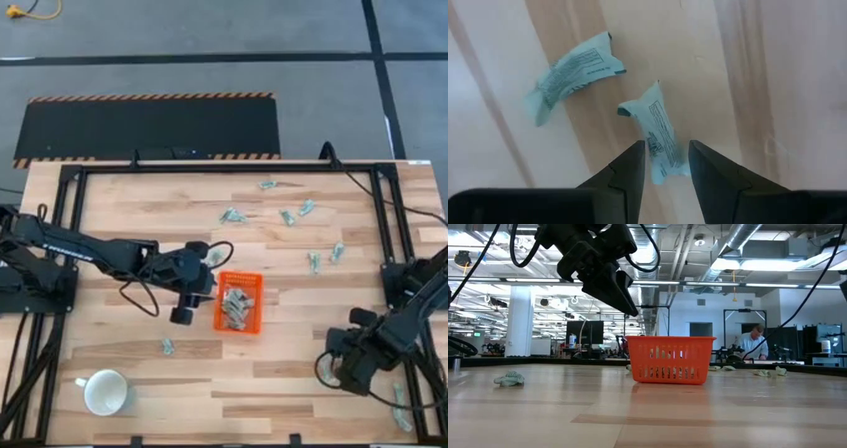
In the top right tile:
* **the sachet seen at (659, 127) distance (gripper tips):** 0.012 meters
